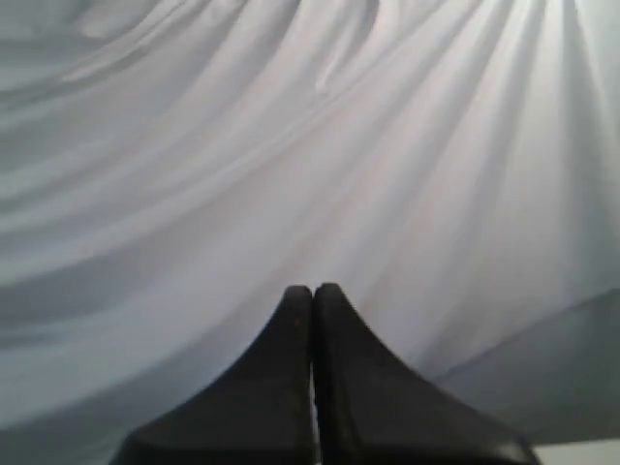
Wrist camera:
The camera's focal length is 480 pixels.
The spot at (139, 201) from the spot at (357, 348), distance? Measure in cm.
approx. 96.8 centimeters
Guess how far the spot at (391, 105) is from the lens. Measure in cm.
approx. 101.4 centimeters
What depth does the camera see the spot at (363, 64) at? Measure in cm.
approx. 100.8 centimeters
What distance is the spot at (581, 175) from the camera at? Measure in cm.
approx. 100.4 centimeters
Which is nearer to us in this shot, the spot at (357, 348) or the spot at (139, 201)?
the spot at (357, 348)
